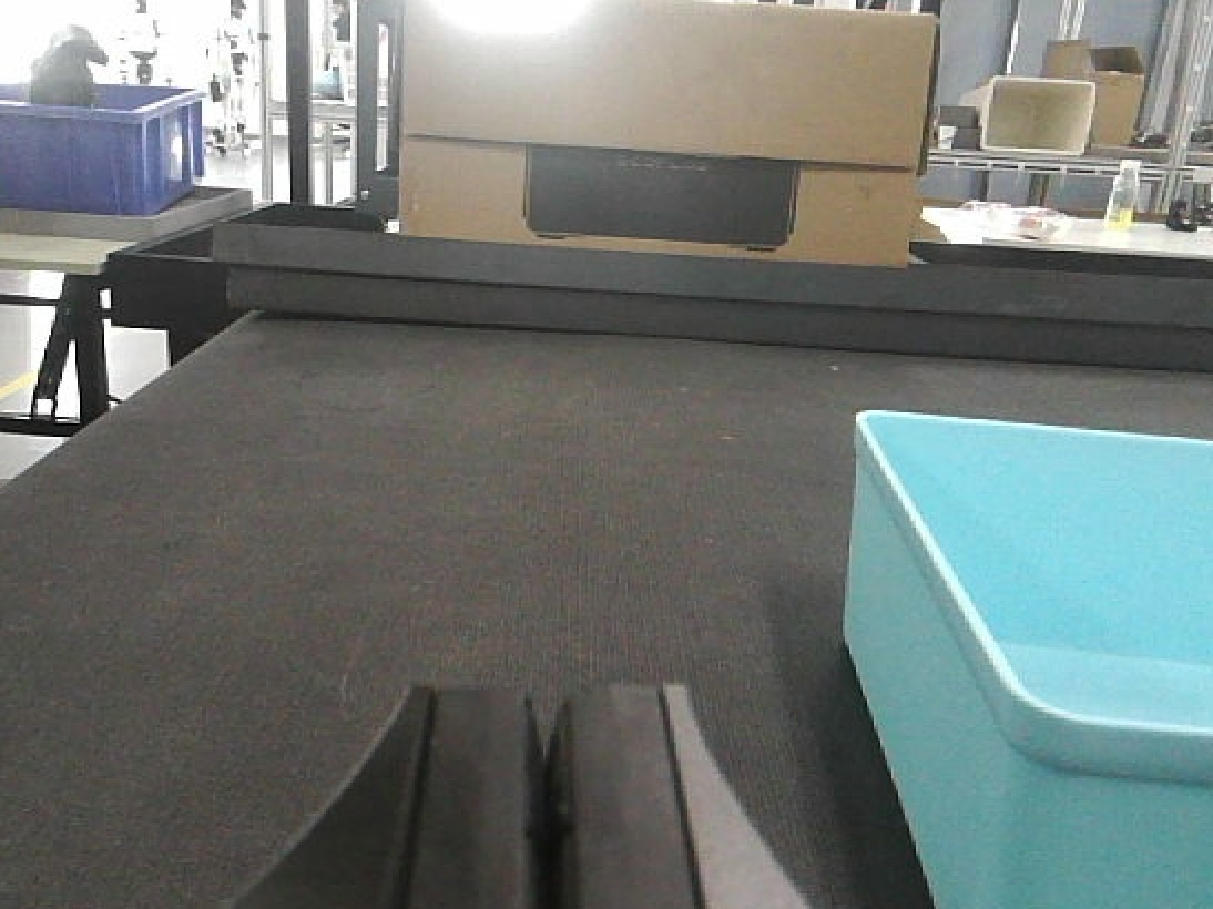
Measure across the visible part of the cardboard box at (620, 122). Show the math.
Physical span ~ 46.6 cm
Endpoints: (407, 110), (925, 141)
Span in pixels = sqrt((925 - 407)**2 + (141 - 110)**2) = 519 px
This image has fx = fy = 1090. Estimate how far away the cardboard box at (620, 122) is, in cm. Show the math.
Depth = focal length * physical span / span in pixels = 1090 * 46.6 / 519 = 97.9 cm
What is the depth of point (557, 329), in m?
1.002
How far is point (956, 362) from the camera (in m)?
0.967
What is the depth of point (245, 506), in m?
0.593
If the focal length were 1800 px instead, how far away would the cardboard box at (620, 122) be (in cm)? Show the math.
Depth = focal length * physical span / span in pixels = 1800 * 46.6 / 519 = 161.6 cm
